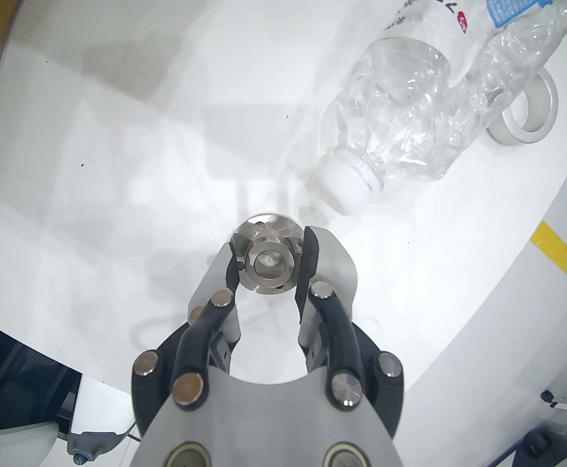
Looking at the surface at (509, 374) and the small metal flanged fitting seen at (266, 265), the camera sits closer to the small metal flanged fitting seen at (266, 265).
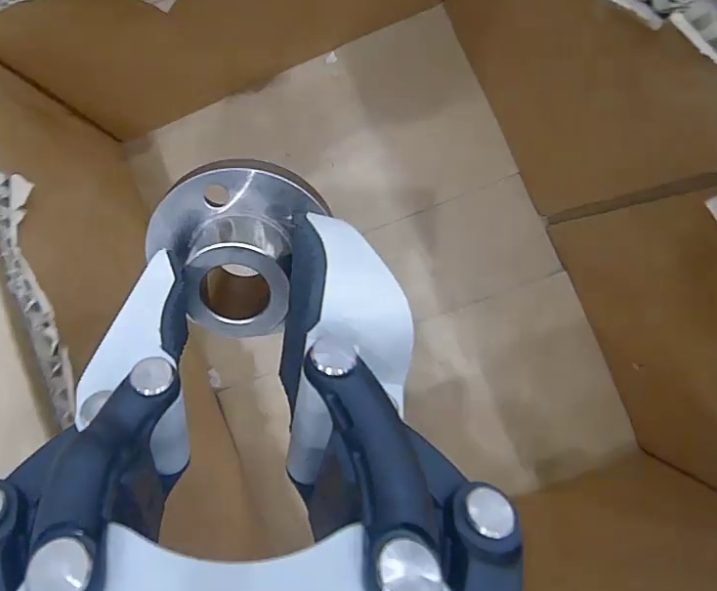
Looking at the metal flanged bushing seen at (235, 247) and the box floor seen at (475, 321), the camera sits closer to the metal flanged bushing.
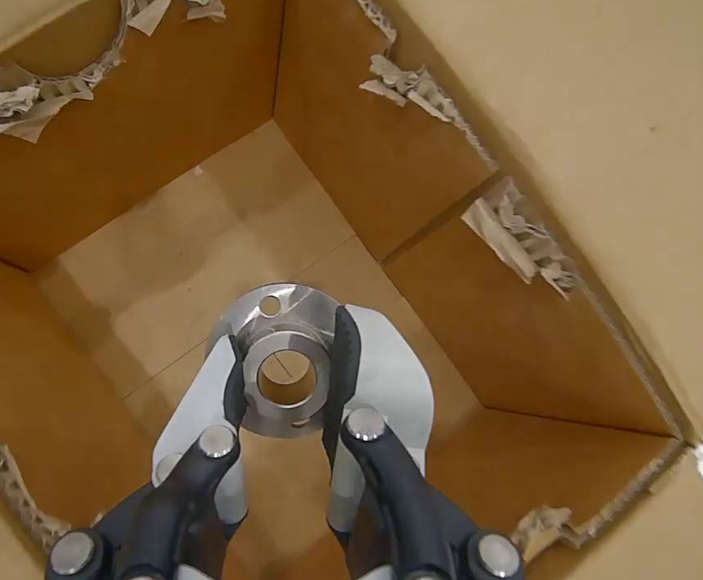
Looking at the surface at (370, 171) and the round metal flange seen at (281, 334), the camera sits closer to the round metal flange seen at (281, 334).
